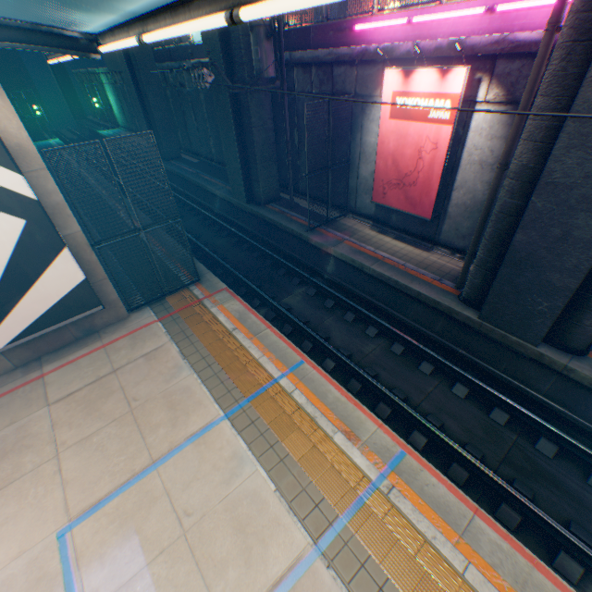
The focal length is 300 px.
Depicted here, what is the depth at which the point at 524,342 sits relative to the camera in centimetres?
779

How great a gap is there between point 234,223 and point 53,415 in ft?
42.5

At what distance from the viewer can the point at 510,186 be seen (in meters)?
6.89

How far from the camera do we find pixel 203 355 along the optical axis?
26.5 feet

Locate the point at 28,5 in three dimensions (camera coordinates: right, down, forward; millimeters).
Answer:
(-36244, -39374, 40062)

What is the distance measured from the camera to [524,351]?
7.87 metres

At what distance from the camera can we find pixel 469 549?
4.67m

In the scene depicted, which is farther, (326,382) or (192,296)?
(192,296)

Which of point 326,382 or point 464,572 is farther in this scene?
point 326,382

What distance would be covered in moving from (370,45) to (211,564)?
1484 cm

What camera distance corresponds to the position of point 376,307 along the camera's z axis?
1109cm

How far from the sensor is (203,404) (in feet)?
22.6

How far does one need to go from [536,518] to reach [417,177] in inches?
376

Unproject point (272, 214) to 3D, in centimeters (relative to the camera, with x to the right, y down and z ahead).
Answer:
(-120, -418, 1511)

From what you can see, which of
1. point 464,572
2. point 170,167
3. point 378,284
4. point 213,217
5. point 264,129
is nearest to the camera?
point 464,572

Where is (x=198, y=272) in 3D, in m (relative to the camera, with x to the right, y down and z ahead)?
(-3.45, -0.83, 10.48)

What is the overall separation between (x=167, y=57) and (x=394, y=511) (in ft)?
95.8

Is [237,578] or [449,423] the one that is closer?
[237,578]

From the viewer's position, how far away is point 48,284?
6926 mm

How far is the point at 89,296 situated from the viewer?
7617 millimetres

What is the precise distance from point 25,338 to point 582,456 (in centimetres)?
1314

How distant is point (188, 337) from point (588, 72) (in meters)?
10.2

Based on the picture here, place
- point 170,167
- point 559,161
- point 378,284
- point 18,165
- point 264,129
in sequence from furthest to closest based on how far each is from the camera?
point 170,167
point 264,129
point 378,284
point 18,165
point 559,161
